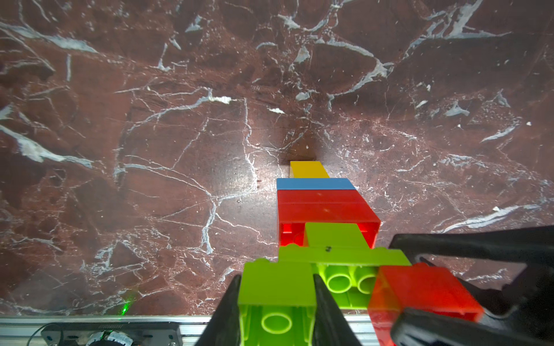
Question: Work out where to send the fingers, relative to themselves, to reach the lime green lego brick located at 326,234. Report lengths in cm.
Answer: 2.8 centimeters to the right, 0.9 centimeters up and 2.0 centimeters forward.

